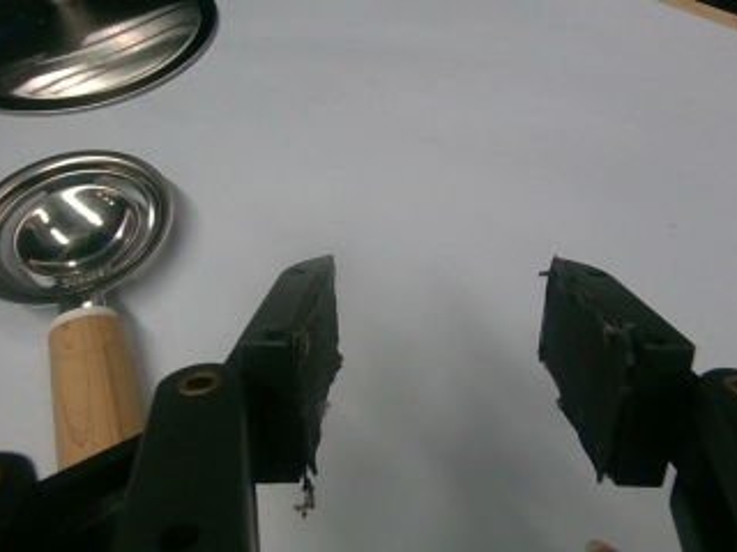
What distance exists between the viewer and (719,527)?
5.9 cm

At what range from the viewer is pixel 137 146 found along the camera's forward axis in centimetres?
23.4

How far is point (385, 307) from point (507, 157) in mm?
98

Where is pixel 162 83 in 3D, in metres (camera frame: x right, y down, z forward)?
(-0.105, -0.098, 0.258)

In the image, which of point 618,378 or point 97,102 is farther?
point 97,102

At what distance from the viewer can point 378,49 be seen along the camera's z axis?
27.5 centimetres

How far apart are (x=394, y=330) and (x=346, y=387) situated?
2.7 cm

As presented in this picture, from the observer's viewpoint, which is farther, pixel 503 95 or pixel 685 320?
pixel 503 95

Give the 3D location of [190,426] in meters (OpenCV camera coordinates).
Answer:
(-0.022, 0.019, 0.063)

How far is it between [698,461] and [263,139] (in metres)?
0.214

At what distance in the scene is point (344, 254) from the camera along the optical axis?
199 mm

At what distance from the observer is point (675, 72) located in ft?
0.867

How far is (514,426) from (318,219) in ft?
0.362

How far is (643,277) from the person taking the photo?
0.192 metres

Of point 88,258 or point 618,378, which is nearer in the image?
point 618,378

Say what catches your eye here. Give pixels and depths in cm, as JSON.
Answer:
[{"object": "steel scoop", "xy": [67, 244], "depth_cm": 18.9}]

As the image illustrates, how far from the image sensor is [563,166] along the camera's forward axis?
0.740ft

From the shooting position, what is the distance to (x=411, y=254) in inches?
7.84
